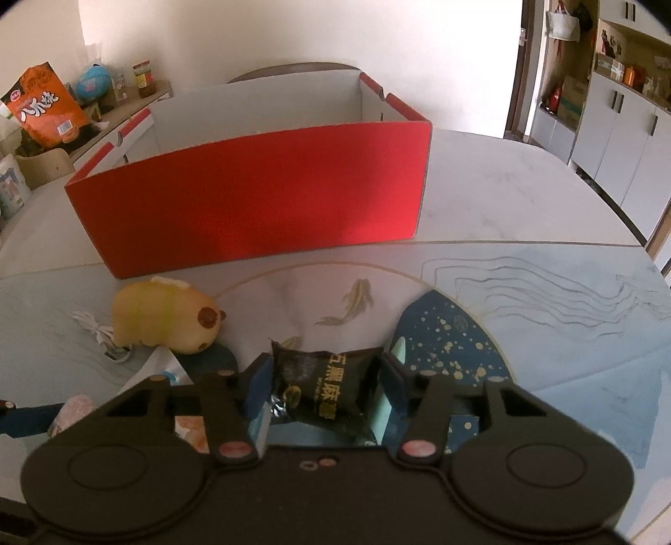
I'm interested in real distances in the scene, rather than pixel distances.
Going straight from pixel column 276, row 33 to pixel column 163, row 237 covers 973 millimetres.
Judging by eye, pixel column 64, row 219 is 342 millimetres from the camera.
The camera sees pixel column 100, row 378 at a depth of 181 millimetres.
The distance from the camera to pixel column 276, row 33 is 772 millimetres.
